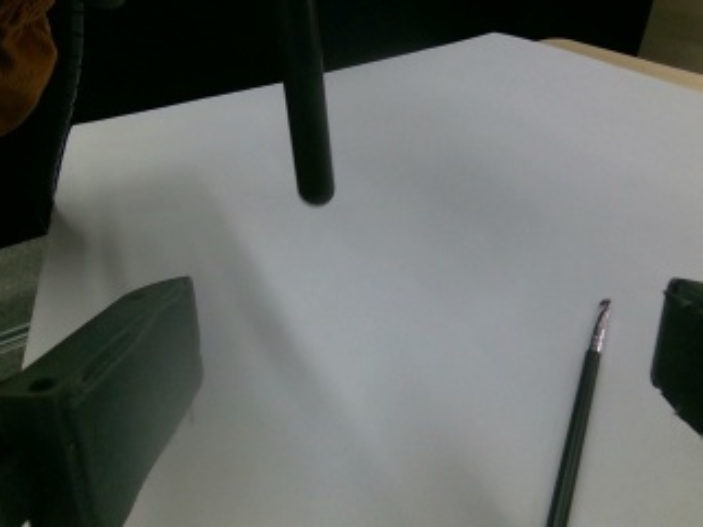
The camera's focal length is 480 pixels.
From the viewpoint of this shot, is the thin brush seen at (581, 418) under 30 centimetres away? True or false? true
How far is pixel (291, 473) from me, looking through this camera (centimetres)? 16.8 centimetres
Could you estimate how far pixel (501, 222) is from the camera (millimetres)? 268 millimetres
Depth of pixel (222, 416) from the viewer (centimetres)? 19.1 centimetres
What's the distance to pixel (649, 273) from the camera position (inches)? 8.7 inches
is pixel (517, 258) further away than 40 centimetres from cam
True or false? false
